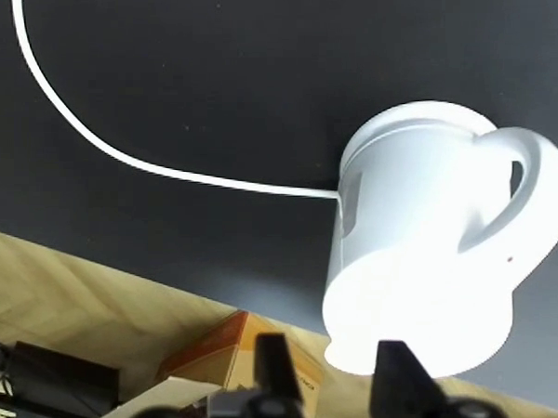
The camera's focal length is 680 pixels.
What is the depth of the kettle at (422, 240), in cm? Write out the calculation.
Actual size ≈ 14.5 cm
Endpoints: (333, 230), (547, 256)
Size in pixels = sqrt((547 - 333)^2 + (256 - 230)^2) = 216 px
Depth = focal length * actual size / size in pixels = 680 * 14.5 / 216 = 45.6 cm
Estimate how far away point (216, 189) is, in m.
0.65
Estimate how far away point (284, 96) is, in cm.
56.6
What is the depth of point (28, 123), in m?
0.65
